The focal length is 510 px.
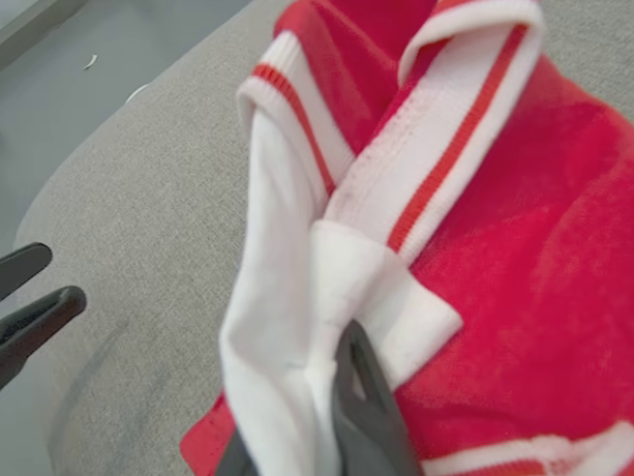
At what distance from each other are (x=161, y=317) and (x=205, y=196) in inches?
3.05

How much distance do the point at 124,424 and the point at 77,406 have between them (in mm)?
41

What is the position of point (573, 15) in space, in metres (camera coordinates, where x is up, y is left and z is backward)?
(0.100, -0.115, -0.239)

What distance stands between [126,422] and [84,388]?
0.141 feet

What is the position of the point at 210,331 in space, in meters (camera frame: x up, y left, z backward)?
(-0.039, 0.045, -0.211)

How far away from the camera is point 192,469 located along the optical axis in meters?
0.166

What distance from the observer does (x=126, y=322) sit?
0.817 ft

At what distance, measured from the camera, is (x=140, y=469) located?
0.188m

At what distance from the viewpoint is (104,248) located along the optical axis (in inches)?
12.21

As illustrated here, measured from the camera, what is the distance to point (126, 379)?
0.729 ft

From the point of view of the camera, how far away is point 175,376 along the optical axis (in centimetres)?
20.6

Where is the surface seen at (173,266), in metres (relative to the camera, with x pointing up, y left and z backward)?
(-0.014, 0.073, -0.256)

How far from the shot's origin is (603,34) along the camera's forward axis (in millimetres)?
220

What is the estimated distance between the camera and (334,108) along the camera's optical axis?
11.7cm

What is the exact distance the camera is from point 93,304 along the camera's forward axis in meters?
0.276
